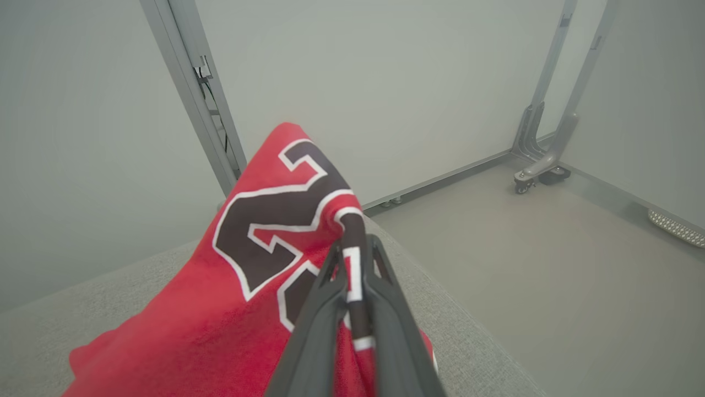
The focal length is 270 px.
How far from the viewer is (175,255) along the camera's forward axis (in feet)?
0.929

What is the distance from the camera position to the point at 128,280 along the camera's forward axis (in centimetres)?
25.9

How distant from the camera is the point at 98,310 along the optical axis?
0.232 metres

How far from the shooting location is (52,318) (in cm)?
22.6

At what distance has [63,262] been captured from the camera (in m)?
0.483

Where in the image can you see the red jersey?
(258, 258)

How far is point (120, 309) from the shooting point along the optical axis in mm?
231

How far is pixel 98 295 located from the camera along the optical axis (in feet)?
0.806

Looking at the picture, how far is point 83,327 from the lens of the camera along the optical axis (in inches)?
8.59
